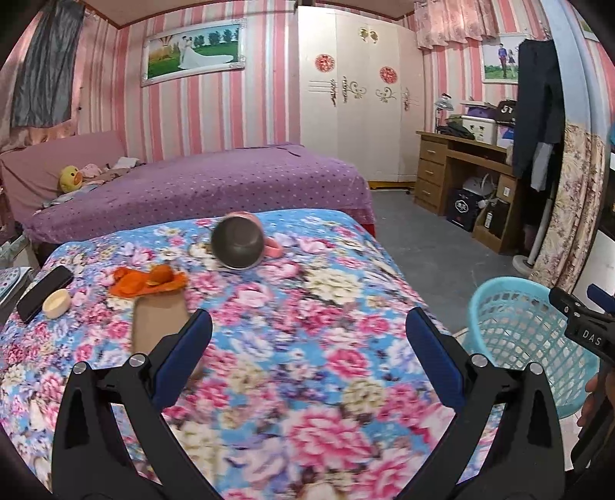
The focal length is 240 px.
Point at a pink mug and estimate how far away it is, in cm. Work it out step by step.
Pixel: (240, 246)
Edge pixels: (222, 216), (255, 266)
Size in the image = √((255 - 222)² + (266 - 216)²) = 60 px
Physical size ≈ 8.2 cm
Distance = focal length · physical size / size in the image = 240 · 8.2 / 60 = 32.8 cm
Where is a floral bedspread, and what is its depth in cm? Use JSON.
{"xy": [327, 292], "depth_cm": 27.4}
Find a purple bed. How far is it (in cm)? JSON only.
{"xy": [200, 185], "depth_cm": 93.6}
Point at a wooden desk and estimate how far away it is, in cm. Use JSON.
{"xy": [461, 173], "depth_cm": 173.9}
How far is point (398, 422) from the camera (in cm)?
13.5
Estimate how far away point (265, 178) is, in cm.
98.3
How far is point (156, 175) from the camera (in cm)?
124.0
